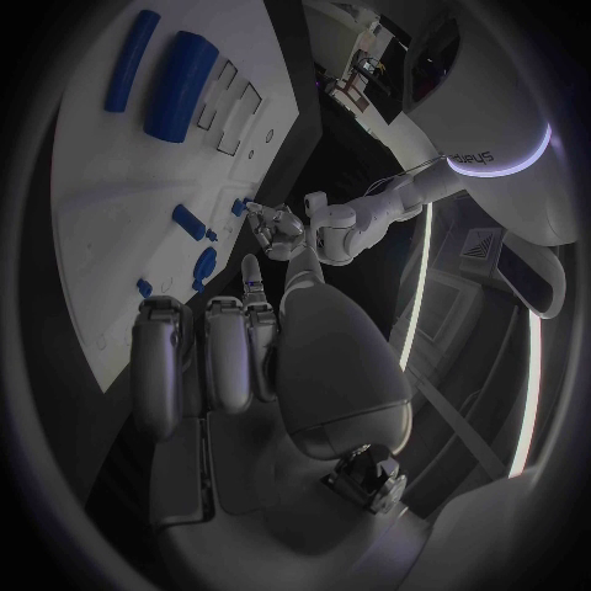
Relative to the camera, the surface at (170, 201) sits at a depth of 13.1 centimetres.
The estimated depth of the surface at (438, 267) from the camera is 203.1 centimetres.
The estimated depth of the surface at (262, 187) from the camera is 41.8 centimetres.
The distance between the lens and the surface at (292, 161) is 51.3 centimetres.
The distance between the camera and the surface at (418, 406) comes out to 181.4 centimetres.
